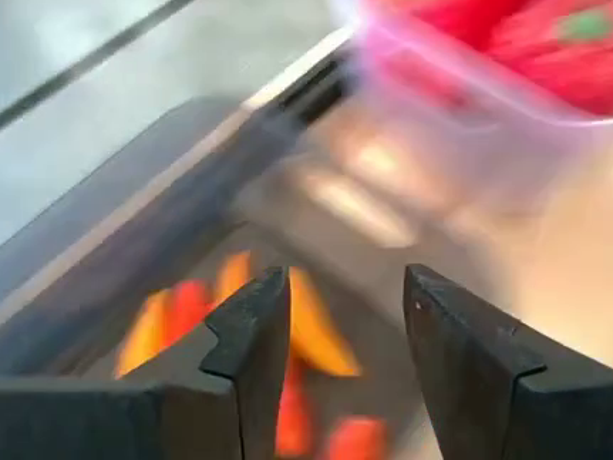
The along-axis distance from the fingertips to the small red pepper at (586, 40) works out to 9.2 cm.
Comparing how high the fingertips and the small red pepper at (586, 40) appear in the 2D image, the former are lower.
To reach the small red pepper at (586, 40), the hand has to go right.
